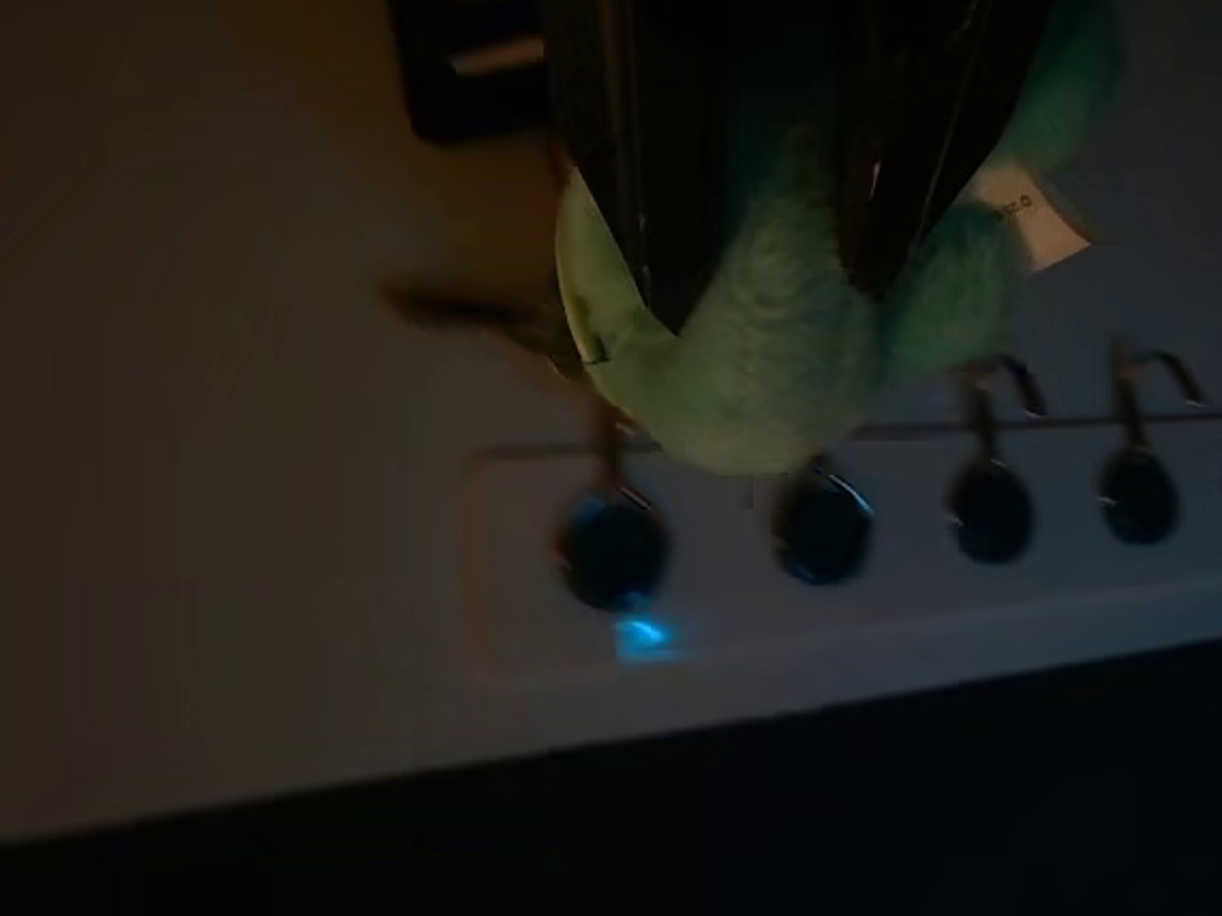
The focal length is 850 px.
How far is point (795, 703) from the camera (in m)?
0.167
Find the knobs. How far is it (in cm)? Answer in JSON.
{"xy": [818, 523], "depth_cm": 16.8}
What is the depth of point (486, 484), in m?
0.149
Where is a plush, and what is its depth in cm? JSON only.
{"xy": [769, 352], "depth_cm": 9.2}
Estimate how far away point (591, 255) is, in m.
0.107
